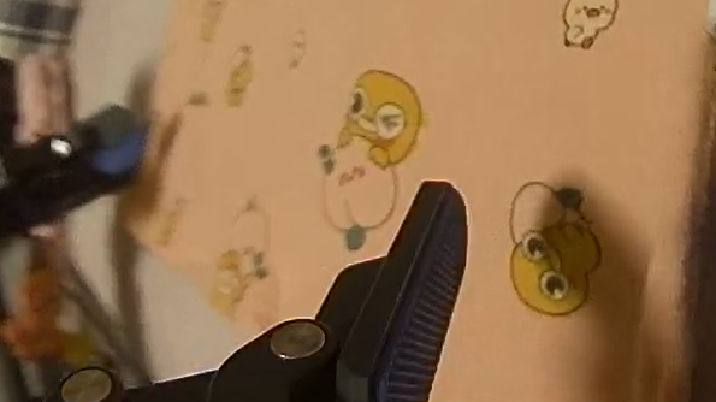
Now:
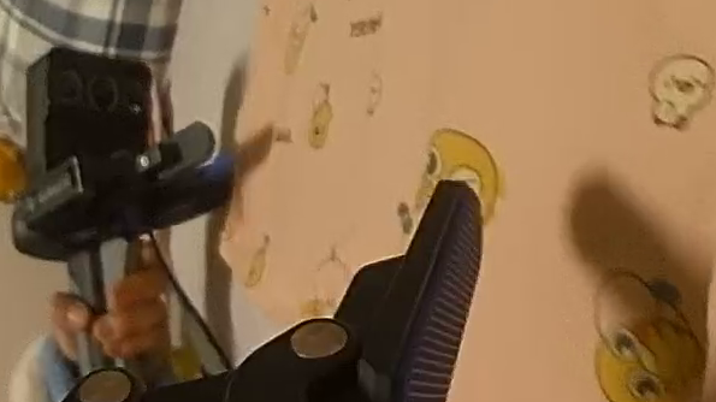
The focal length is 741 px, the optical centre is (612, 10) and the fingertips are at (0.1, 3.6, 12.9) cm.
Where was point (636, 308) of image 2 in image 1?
[545, 214]
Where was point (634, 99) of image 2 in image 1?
[549, 27]
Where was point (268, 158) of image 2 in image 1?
[183, 122]
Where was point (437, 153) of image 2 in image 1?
[362, 93]
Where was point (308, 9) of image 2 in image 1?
out of view
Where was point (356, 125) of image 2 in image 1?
[279, 79]
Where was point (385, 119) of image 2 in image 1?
[309, 69]
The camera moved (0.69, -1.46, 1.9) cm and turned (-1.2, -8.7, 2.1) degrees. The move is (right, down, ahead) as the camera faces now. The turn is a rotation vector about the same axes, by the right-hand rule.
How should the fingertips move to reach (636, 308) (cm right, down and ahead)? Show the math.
Same point in image 1: (545, 214)
Lens distortion: too large to triangulate
Depth by eye ≈ 11.4 cm
Right of the camera ≈ 0.4 cm
Down from the camera ≈ 4.9 cm
From the fingertips = (right, down, depth) − fingertips = (0.4, 4.9, 11.4) − (0.1, 3.6, 12.9) = (0.3, 1.3, -1.5) cm
If I closed now, would that point be between the fingertips? yes
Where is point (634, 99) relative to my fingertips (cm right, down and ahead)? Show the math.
Same point in image 1: (549, 27)
Lens distortion: small
Without the rotation = (549, 27) rotated by (1.2, 8.7, -2.1) degrees = (662, 12)
Shift in y = 12 − 99 = -87 px
Pixels from centre = 12 − 10 = 2 px
Depth = (focal length × move down − pixels from centre × move ahead) / shift = (741 × (-1.46) − 2 × 1.9) / (-87) = (-1081.86 − 3.8) / (-87) = -1085.66 / (-87) = 12.5 cm
Right of the camera = (x − centre x) × depth / focal length = (634 − 612) × 12.5 / 741 = 0.4 cm
Down from the camera = (y − centre y) × depth / focal length = (99 − 10) × 12.5 / 741 = 1.5 cm
From the fingertips = (right, down, depth) − fingertips = (0.4, 1.5, 12.5) − (0.1, 3.6, 12.9) = (0.3, -2.1, -0.4) cm
If I closed now, would that point be between the fingertips? no
